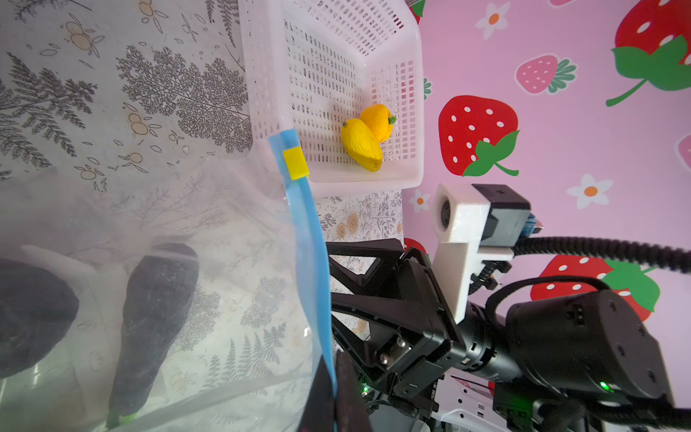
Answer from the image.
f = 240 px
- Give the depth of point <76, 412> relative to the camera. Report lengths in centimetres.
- approximately 18 centimetres
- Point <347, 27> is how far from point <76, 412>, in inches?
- approximately 20 inches
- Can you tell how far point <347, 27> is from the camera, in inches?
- approximately 15 inches
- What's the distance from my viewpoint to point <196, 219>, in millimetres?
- approximately 247 millimetres
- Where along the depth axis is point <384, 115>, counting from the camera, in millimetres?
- approximately 428 millimetres
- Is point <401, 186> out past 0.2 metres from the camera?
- yes
